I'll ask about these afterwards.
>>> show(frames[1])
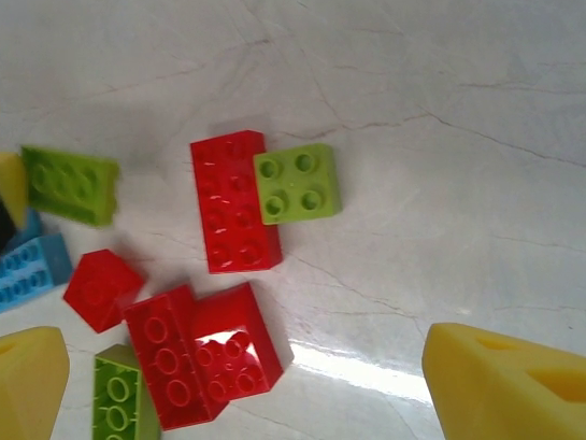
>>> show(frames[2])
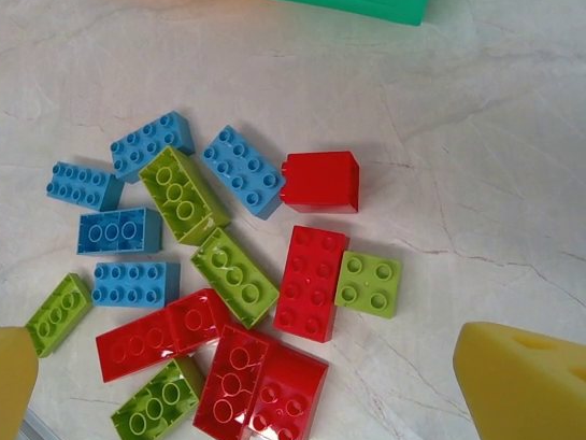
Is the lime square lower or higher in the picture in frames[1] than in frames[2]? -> higher
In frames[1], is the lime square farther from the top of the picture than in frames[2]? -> no
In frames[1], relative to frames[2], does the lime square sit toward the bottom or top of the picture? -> top
